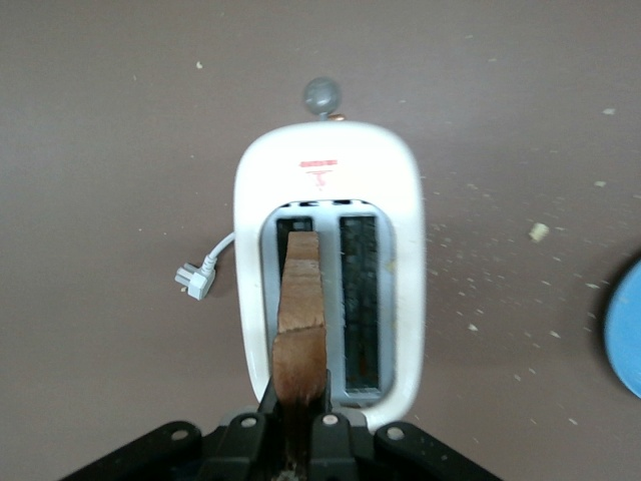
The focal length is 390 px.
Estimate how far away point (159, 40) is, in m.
0.392
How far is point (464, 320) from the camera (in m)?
0.426
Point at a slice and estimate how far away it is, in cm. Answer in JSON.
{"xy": [301, 321], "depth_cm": 14.8}
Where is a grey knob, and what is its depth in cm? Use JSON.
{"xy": [323, 94], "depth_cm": 25.7}
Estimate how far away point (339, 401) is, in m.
0.280
